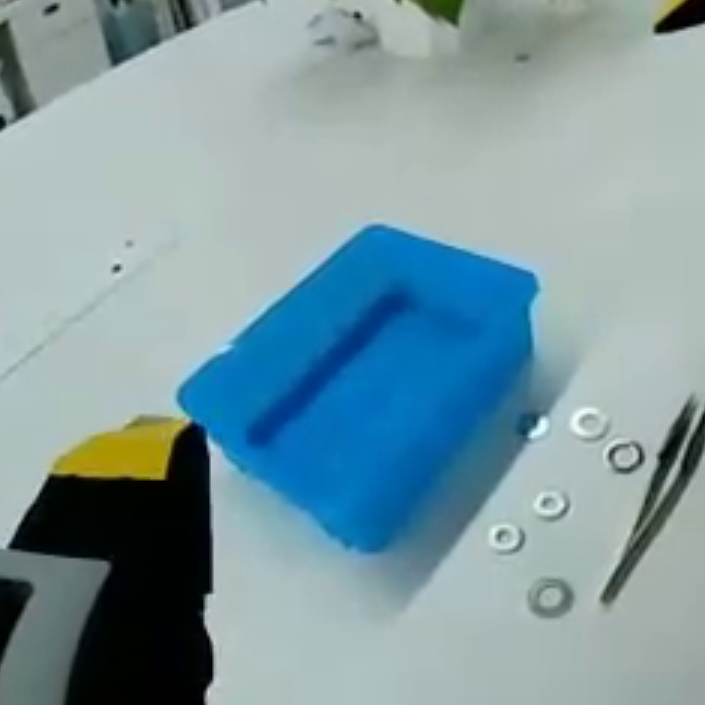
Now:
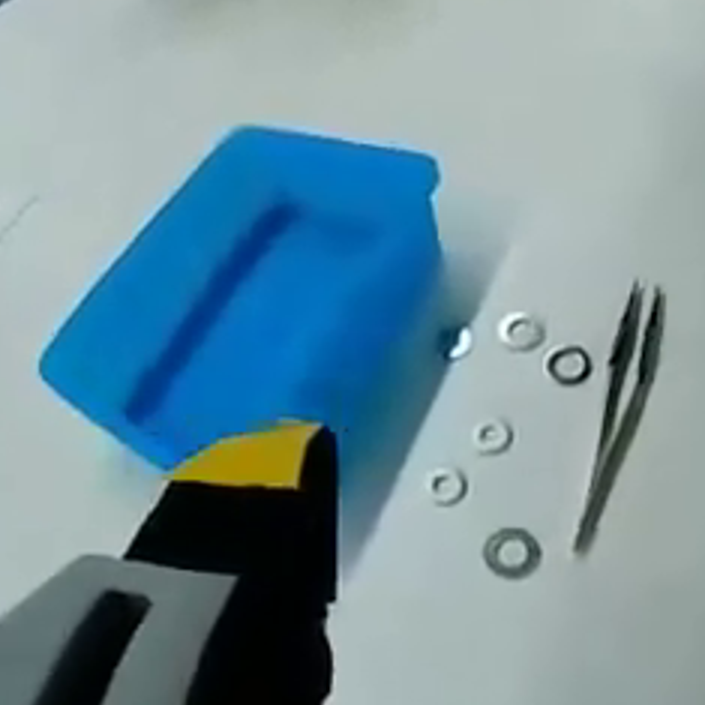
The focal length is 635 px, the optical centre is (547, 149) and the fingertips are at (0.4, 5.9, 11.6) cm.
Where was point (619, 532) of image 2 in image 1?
[645, 591]
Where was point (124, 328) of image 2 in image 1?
[255, 375]
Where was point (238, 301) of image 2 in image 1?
[353, 367]
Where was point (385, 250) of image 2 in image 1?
[484, 343]
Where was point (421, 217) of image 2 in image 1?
[519, 320]
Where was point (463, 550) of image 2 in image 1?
[512, 593]
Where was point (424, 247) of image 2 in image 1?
[518, 345]
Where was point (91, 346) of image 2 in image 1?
[225, 386]
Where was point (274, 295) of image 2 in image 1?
[386, 367]
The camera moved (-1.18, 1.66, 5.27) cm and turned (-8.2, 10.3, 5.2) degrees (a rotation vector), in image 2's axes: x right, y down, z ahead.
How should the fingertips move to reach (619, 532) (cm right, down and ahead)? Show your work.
Match in image 1: (645, 591)
Lens distortion: too large to triangulate
Depth by eye ≈ 19.2 cm
Right of the camera ≈ 2.5 cm
Down from the camera ≈ 13.4 cm
Offset = (right, down, depth) - fingertips = (2.5, 13.4, 19.2) - (0.4, 5.9, 11.6) = (2.1, 7.5, 7.6) cm
Between the fingers? no
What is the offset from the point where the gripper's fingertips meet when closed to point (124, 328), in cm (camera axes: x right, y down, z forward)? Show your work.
Match in image 1: (255, 375)
Lens distortion: too large to triangulate
Depth by eye ≈ 22.9 cm
Right of the camera ≈ -18.9 cm
Down from the camera ≈ 8.0 cm
Offset = (right, down, depth) - fingertips = (-18.9, 8.0, 22.9) - (0.4, 5.9, 11.6) = (-19.3, 2.1, 11.3) cm
Between the fingers? no
